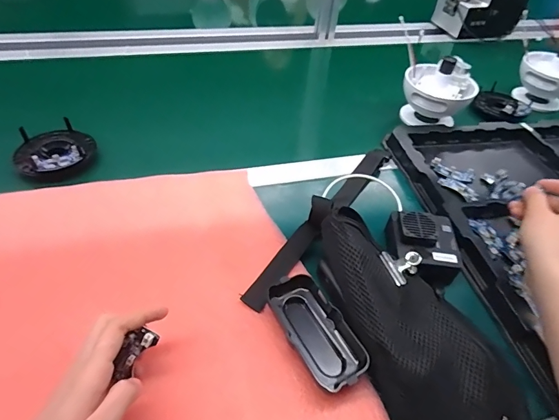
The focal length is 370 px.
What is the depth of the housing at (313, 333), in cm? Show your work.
Edge pixels: (284, 281), (353, 384)
Physical span ≈ 11.6 cm
Apparent span = √((353 - 284)² + (384 - 281)²) = 124 px
Distance = focal length · physical span / apparent span = 370 · 11.6 / 124 = 34.6 cm
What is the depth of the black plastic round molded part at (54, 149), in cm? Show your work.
Edge pixels: (14, 151), (97, 151)
Physical span ≈ 11.5 cm
Apparent span = 97 - 14 = 83 px
Distance = focal length · physical span / apparent span = 370 · 11.5 / 83 = 51.3 cm
